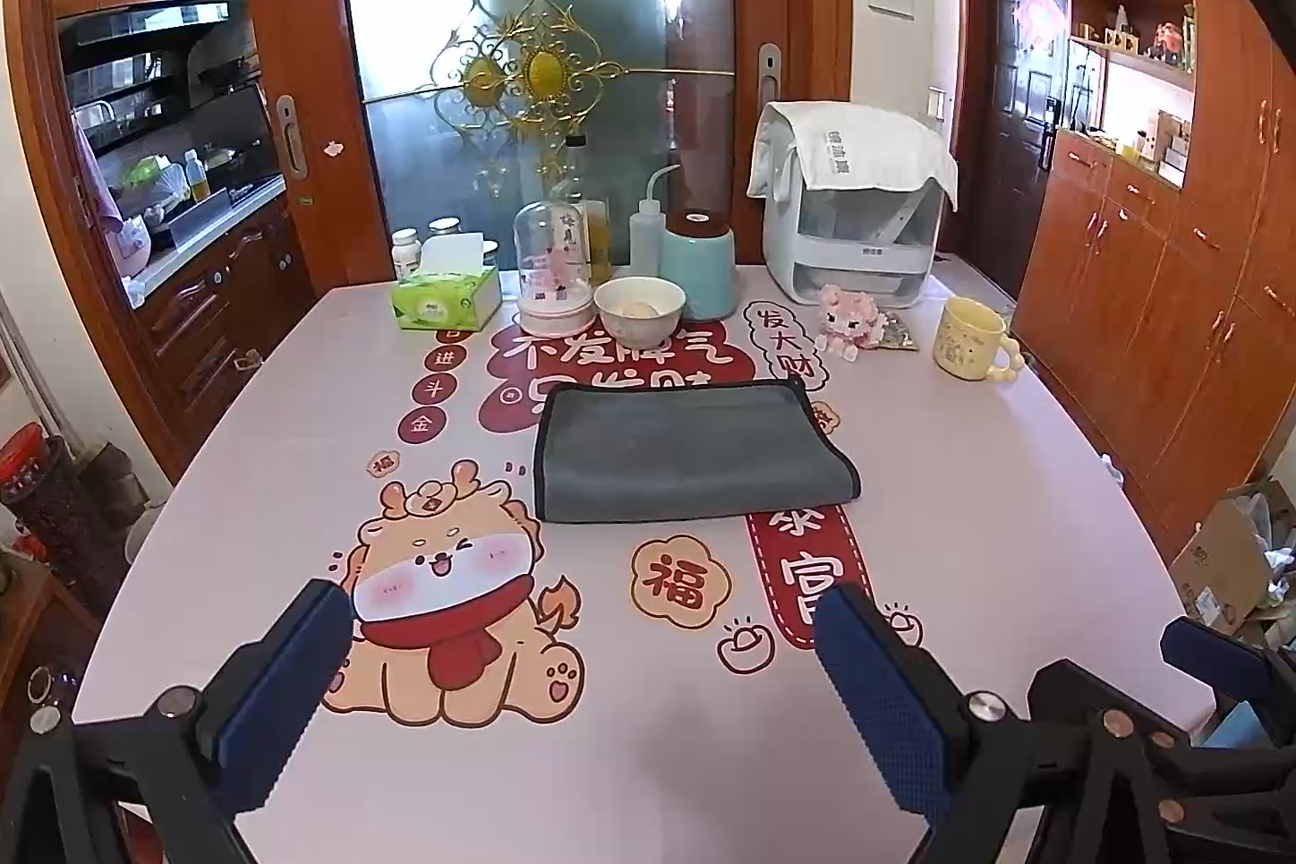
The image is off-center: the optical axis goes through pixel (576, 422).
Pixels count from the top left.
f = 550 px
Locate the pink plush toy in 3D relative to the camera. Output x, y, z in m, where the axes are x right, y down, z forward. 0.354, -0.132, 0.627
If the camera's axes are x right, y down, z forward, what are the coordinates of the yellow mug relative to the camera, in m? 0.496, -0.126, 0.556
